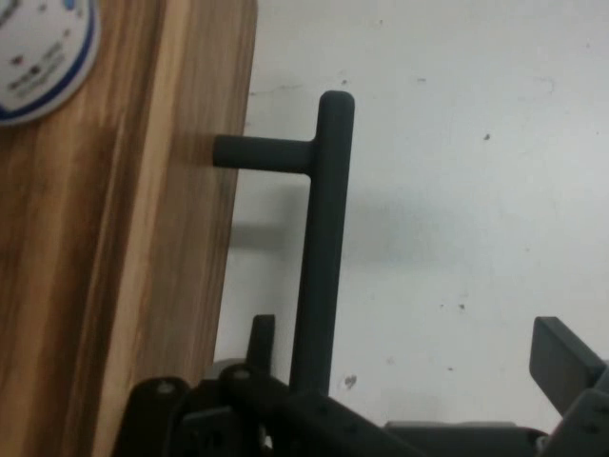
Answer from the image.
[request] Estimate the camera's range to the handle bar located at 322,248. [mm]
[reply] 216 mm
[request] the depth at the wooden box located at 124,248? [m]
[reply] 0.162 m
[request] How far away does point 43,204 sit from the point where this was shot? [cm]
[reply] 16.3 cm
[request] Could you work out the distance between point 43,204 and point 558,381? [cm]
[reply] 15.1 cm
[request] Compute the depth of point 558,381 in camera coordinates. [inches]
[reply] 6.3 in
